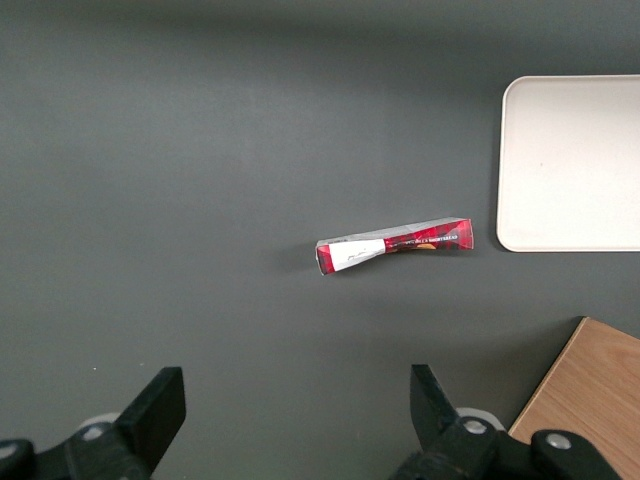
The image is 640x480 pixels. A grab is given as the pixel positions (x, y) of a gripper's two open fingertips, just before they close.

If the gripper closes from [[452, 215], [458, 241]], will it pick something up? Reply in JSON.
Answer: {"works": false, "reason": "finger_hits_object"}

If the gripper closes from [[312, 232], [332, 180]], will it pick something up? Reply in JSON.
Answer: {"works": false, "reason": "misses"}

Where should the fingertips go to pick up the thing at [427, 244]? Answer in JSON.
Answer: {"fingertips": [[390, 227], [394, 255]]}

